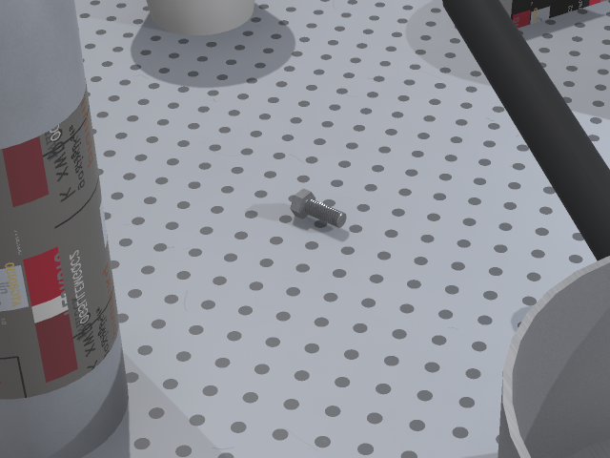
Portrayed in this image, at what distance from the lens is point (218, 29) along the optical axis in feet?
2.62

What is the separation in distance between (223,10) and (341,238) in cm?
21.4

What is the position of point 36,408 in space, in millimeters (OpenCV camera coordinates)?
(-102, 68, 501)

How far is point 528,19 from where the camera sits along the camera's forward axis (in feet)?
2.62

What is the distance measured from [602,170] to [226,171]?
239mm

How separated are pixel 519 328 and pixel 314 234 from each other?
8.38 inches

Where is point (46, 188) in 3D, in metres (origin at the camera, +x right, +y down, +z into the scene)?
(-0.088, -0.014, 0.450)

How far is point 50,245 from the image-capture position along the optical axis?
1.520 ft

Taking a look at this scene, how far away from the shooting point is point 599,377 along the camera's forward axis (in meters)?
0.50

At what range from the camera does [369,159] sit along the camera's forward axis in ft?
2.26

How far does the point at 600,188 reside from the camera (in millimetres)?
493

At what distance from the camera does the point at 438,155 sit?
0.69 m

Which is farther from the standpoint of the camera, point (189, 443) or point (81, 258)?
point (189, 443)

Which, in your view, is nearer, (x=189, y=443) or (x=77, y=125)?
(x=77, y=125)

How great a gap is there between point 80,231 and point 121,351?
0.259 ft

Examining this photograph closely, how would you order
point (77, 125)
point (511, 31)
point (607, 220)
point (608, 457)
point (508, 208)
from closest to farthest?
point (77, 125), point (607, 220), point (608, 457), point (511, 31), point (508, 208)

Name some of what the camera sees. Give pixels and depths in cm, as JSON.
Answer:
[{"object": "bolt", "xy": [315, 209], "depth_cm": 64.2}]

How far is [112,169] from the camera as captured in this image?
0.69 metres
